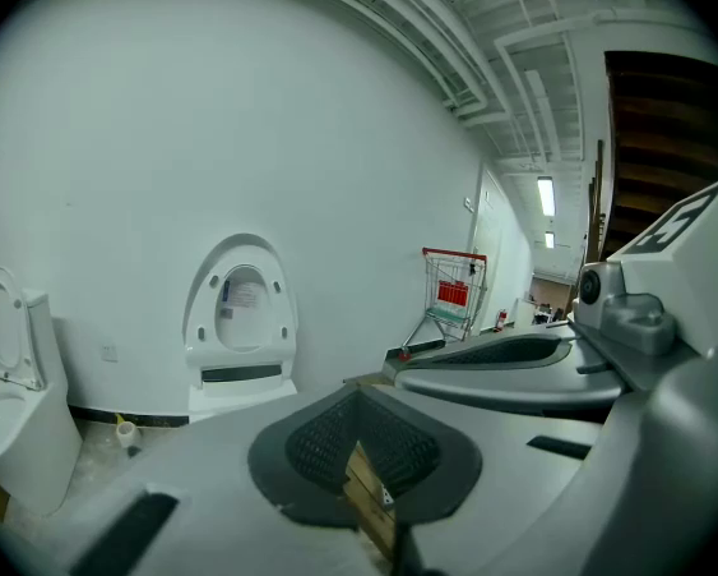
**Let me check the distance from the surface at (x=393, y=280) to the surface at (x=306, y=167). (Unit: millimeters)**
Approx. 856 millimeters.

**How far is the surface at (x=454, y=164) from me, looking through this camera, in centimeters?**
Approx. 150.1 centimeters.

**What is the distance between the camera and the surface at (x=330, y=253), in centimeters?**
Approx. 99.2 centimeters.

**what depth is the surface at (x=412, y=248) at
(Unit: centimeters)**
Approx. 135.0 centimeters.

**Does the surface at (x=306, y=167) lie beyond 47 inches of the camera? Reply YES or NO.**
NO.

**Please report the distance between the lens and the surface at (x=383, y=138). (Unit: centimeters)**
Approx. 103.0 centimeters.

